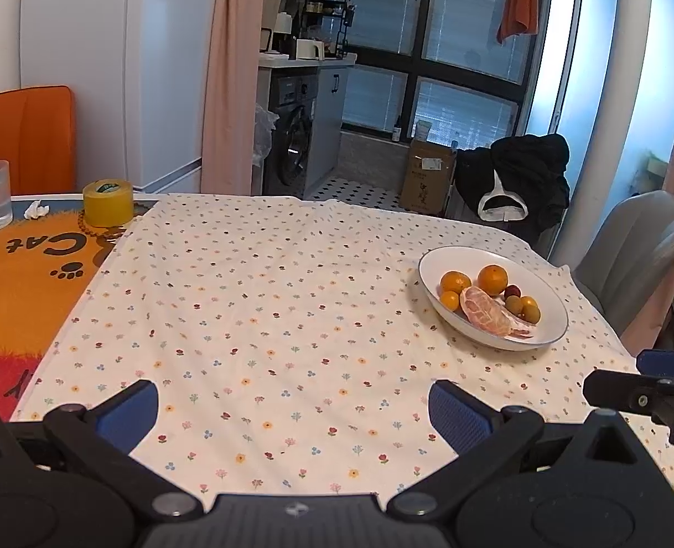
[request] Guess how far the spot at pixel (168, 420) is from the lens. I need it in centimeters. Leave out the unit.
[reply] 29.6
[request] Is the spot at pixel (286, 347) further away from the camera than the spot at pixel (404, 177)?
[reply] No.
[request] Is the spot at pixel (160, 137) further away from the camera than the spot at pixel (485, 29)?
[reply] No.
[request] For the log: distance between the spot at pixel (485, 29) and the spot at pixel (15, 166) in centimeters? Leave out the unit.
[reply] 283.0
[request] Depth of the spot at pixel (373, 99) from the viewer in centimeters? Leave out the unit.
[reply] 285.8
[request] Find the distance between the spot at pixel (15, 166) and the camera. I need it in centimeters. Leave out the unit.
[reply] 88.5
